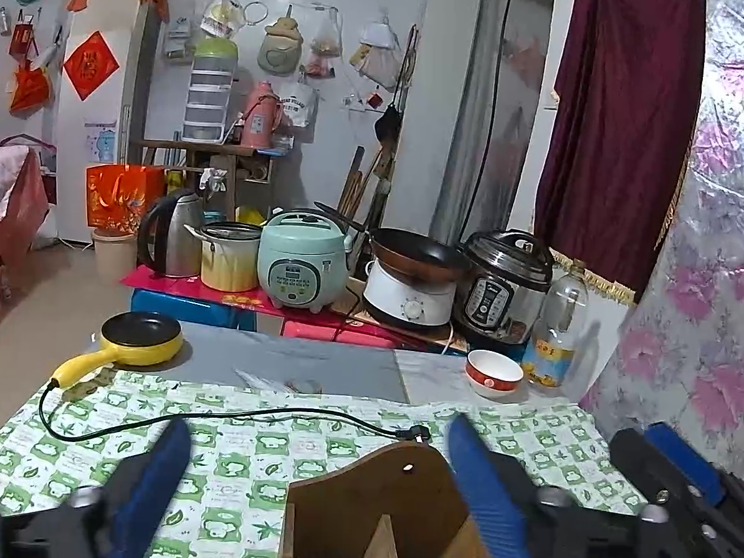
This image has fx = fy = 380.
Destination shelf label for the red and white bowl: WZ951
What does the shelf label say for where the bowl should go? The bowl should go to the shelf labelled WZ951.
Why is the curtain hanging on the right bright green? It's dark red, not green.
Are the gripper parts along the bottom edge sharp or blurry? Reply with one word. Blurry
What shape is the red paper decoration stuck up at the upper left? A diamond
Which is the more faraway one, the small yellow pan at (139, 338) or the mint rice cooker at (301, 264)? Use a full sentence. Between the small yellow pan at (139, 338) and the mint rice cooker at (301, 264), the one lying at greater depth is the mint rice cooker.
I'd like to know the width of the mint rice cooker at (301, 264). Use a full sentence. The estimated width of the mint rice cooker at (301, 264) is 206mm.
